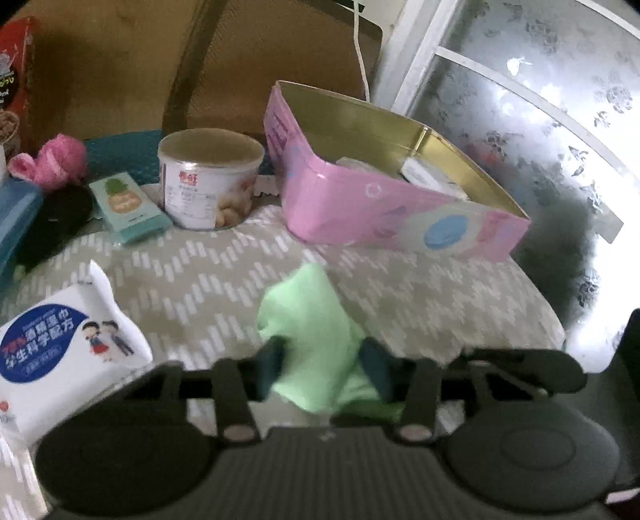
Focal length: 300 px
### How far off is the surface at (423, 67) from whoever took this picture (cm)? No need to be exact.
49 cm.

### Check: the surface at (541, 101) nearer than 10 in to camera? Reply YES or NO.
NO.

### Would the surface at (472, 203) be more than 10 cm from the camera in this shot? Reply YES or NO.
YES.

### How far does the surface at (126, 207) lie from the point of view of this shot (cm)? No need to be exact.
18 cm.

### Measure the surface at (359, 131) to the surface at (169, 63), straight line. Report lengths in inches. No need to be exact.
13 in.

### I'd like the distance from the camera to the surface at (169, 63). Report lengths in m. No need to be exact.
0.30 m.

